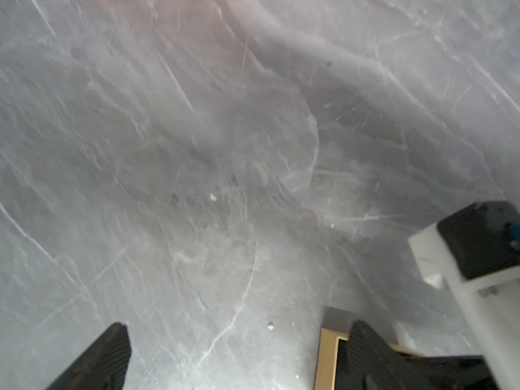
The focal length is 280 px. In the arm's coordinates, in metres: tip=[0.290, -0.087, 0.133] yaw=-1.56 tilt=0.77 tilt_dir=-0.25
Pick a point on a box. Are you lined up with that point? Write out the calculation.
Box: pixel (327, 371)
Where the gripper would land if lowered straight down: (206, 294)
Offset right in the picture ≈ 0.087 m
Offset up in the picture ≈ -0.050 m
Picture right, in the arm's axes = (cos(yaw), sin(yaw)) = (cos(-1.56), sin(-1.56)) = (0.011, -1.000)
Picture up, in the arm's axes = (-sin(yaw), cos(yaw)) = (1.000, 0.011)
Move = offset right × picture right + offset up × picture up = 0.087 × (0.011, -1.000) + (-0.050) × (1.000, 0.011) = (-0.049, -0.088) m
New position = tip + move = (0.290, -0.087) + (-0.049, -0.088) = (0.241, -0.175) m
Length of the move = √((-0.049)² + (-0.088)²) = 0.101 m
Lined up (within 0.02 m)? 0.101 ≥ 0.02, so no
